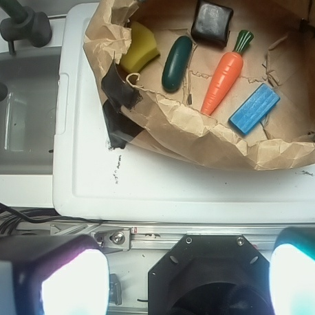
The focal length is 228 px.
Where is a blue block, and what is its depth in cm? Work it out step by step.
Location: (254, 110)
Endpoints: (236, 128), (273, 90)
Apparent size = √((273 − 236)² + (128 − 90)²) = 53 px
Actual size ≈ 6.2 cm
Distance from the camera = focal length × actual size / apparent size = 228 × 6.2 / 53 = 26.7 cm
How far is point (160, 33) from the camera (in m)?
0.291
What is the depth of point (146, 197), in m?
0.281
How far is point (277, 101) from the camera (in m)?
0.268
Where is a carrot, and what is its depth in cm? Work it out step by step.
Location: (223, 83)
Endpoints: (216, 67), (238, 78)
Apparent size = √((238 − 216)² + (78 − 67)²) = 25 px
Actual size ≈ 2.8 cm
Distance from the camera = focal length × actual size / apparent size = 228 × 2.8 / 25 = 25.5 cm
